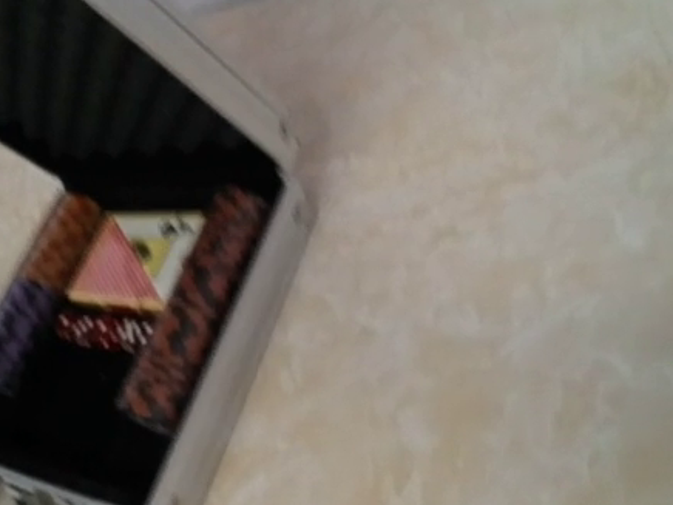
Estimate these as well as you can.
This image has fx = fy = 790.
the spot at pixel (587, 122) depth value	0.412 meters.
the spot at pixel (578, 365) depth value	0.337 meters.
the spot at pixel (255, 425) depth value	0.394 meters.
